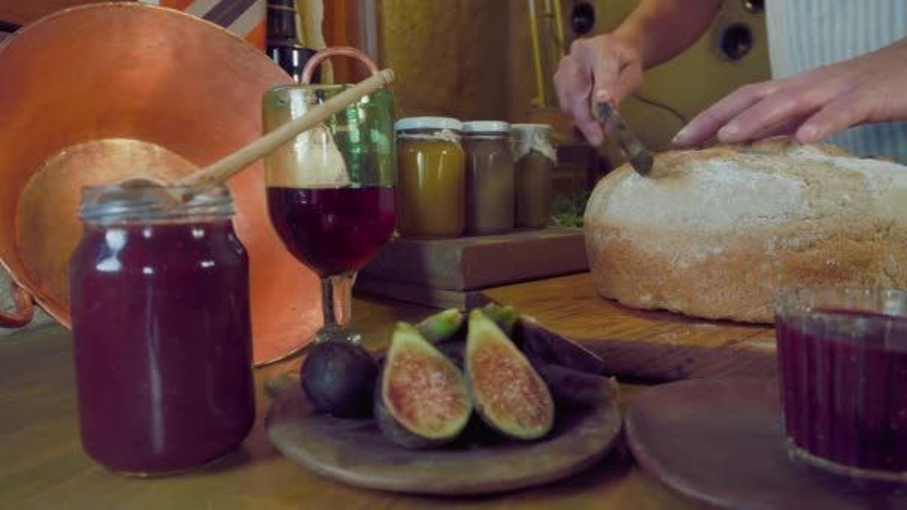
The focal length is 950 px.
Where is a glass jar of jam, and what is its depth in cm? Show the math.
Position in the image: (161, 330)
Opposite edges: (152, 187), (167, 473)
Apparent span = √((167 - 152)² + (473 - 187)²) = 286 px
Actual span ≈ 13.9 cm
Depth = focal length · actual span / apparent span = 950 · 13.9 / 286 = 46.2 cm
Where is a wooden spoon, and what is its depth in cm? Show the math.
Position in the image: (264, 143)
Opposite edges: (124, 185), (393, 75)
Apparent span = √((393 - 124)² + (185 - 75)²) = 291 px
Actual span ≈ 14.9 cm
Depth = focal length · actual span / apparent span = 950 · 14.9 / 291 = 48.6 cm
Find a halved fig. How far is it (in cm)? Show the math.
Position in the image: (504, 383)
Opposite edges: (470, 312), (536, 437)
Apparent span = √((536 - 470)² + (437 - 312)²) = 141 px
Actual span ≈ 7.2 cm
Depth = focal length · actual span / apparent span = 950 · 7.2 / 141 = 48.5 cm
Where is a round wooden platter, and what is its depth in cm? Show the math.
Position in the image: (442, 463)
Opposite edges: (272, 442), (603, 454)
Apparent span = √((603 - 272)² + (454 - 442)²) = 331 px
Actual span ≈ 15.9 cm
Depth = focal length · actual span / apparent span = 950 · 15.9 / 331 = 45.6 cm
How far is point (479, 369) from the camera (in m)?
0.488
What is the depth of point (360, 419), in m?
0.499
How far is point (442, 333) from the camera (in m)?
0.547
